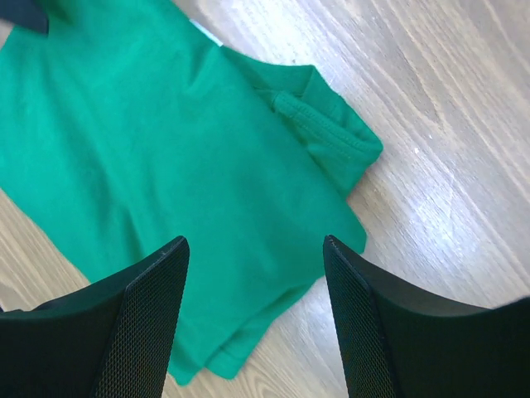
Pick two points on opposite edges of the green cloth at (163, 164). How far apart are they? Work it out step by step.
Real size ≈ 20.9 cm
Edge pixels: (65, 255), (273, 65)
Size in the image = √((273 - 65)² + (255 - 65)²) = 282 px
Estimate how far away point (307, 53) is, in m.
0.206
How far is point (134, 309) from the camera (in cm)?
9.1
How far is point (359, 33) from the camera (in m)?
0.197
